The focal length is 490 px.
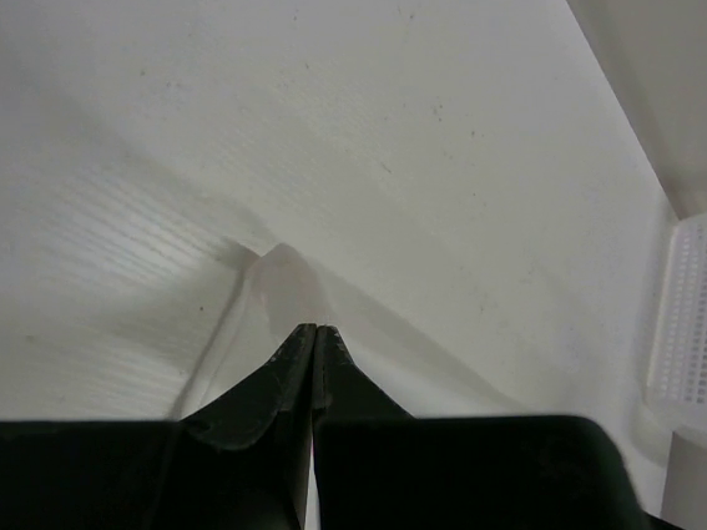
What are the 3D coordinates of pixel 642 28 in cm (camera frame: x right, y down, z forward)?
(28.4, -23.3, 49.7)

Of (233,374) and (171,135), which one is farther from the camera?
(233,374)

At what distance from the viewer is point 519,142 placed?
1.336ft

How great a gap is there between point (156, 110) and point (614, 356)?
547 millimetres

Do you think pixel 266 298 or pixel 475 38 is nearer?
pixel 266 298

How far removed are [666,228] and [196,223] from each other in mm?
692

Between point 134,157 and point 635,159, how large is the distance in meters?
0.591

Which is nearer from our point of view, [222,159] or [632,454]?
[222,159]

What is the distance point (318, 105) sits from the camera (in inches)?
10.32

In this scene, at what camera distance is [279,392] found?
3.54 inches

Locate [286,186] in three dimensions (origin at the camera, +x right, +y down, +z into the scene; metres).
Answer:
(-0.034, -0.040, 0.248)

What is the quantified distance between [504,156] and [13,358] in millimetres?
350

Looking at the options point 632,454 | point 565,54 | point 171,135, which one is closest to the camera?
point 171,135

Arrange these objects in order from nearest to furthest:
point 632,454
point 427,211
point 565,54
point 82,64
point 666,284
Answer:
1. point 82,64
2. point 427,211
3. point 565,54
4. point 632,454
5. point 666,284

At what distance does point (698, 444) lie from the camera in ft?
2.309

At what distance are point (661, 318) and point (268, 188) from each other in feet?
2.060

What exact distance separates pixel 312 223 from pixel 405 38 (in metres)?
0.141

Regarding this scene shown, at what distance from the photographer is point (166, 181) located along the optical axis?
20.5 centimetres

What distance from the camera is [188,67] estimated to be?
21.2cm

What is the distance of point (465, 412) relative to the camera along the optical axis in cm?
35.8

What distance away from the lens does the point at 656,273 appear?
0.662m

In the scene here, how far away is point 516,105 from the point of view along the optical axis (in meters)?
0.403

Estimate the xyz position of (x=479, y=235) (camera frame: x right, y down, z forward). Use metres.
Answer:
(0.093, -0.022, 0.368)
